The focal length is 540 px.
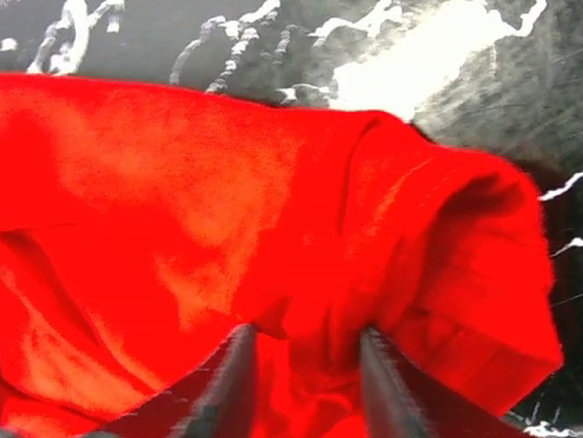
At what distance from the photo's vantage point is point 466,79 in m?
0.129

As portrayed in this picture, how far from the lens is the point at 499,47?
4.86 inches

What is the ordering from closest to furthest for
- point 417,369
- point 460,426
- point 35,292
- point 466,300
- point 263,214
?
point 460,426
point 417,369
point 466,300
point 263,214
point 35,292

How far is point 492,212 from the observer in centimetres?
12.2

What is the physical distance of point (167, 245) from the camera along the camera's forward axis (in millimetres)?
183

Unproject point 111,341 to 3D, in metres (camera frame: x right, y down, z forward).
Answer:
(-0.066, 0.045, 0.197)

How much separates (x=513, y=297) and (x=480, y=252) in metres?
0.013

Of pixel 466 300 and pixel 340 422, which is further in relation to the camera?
pixel 340 422

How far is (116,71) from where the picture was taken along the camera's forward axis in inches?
7.83

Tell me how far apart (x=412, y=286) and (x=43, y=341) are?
182 millimetres

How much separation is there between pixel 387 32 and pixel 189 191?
0.073 m

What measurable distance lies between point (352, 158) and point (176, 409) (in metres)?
0.074

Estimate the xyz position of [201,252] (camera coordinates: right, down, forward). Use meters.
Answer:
(-0.028, 0.011, 0.172)

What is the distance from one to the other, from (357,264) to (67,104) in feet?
0.394

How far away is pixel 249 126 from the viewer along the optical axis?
15.1 centimetres

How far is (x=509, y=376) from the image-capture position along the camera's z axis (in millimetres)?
125

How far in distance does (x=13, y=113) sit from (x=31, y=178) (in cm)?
2.4

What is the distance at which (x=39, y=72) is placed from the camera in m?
0.226

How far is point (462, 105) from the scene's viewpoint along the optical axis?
5.11 inches

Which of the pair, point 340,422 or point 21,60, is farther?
point 21,60

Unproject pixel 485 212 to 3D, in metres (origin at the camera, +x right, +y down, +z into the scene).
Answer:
(0.045, -0.002, 0.123)

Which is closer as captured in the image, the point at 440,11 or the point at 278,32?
the point at 440,11

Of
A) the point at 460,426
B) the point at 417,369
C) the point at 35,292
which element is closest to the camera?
the point at 460,426
